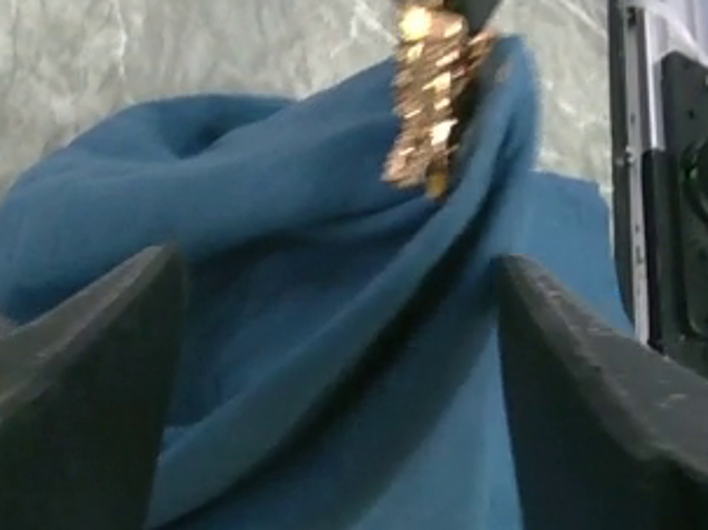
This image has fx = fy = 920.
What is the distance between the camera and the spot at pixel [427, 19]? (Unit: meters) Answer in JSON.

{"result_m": 0.12}

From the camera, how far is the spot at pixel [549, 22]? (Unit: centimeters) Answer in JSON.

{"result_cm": 55}

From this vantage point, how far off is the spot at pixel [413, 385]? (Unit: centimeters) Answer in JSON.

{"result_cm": 15}

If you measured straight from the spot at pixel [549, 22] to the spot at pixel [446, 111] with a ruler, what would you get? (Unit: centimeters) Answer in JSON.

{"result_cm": 45}

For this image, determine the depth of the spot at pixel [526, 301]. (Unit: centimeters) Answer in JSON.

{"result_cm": 12}

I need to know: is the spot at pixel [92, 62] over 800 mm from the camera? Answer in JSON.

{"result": false}

